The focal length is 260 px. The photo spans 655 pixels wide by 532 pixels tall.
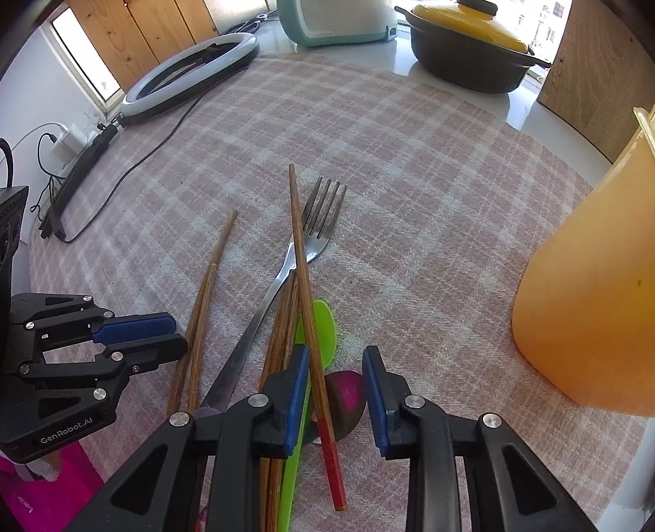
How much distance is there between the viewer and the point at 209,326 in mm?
155

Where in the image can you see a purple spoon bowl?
(346, 395)

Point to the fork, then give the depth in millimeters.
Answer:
(312, 239), 167 millimeters

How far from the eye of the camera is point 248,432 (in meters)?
0.060

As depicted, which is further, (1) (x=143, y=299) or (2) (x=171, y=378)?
(1) (x=143, y=299)

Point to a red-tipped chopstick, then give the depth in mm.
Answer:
(312, 327), 136 mm

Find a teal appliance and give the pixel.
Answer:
(338,18)

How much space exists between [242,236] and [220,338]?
0.071 meters

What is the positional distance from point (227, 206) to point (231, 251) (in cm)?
4.0

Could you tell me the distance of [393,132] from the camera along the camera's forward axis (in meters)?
0.197

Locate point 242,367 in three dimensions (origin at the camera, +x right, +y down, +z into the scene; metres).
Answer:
(-0.052, 0.061, 0.143)

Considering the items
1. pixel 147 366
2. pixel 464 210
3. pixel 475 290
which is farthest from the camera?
pixel 464 210

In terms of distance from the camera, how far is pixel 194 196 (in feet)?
0.647

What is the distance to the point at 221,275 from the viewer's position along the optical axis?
0.167m

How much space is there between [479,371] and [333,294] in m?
0.102

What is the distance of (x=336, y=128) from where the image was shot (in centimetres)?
20.5

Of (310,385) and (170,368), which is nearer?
(310,385)

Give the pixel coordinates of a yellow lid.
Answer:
[462,24]

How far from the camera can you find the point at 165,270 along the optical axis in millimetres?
175

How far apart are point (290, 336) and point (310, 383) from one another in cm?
2.8

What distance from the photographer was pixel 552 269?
99mm

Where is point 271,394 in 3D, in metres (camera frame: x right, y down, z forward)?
(-0.020, 0.044, 0.081)
